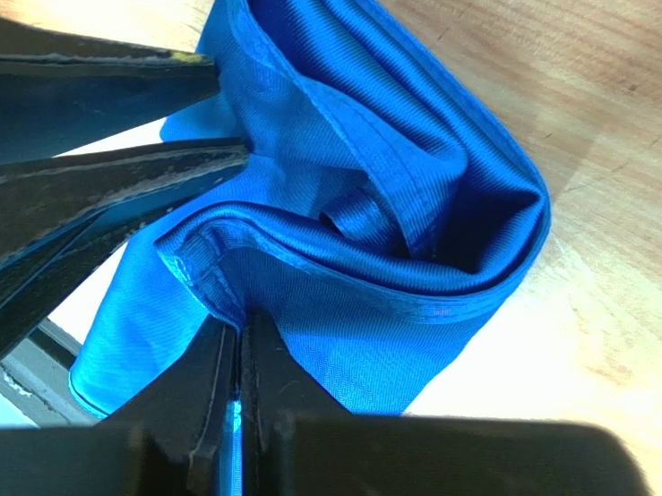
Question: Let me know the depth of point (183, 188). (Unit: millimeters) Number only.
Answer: 109

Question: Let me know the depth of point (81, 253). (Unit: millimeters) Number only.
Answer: 112

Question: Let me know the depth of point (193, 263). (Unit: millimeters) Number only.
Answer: 121

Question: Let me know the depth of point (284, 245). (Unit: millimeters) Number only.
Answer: 120

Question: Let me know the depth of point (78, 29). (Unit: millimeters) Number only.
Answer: 160

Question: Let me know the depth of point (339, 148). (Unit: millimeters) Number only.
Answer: 118

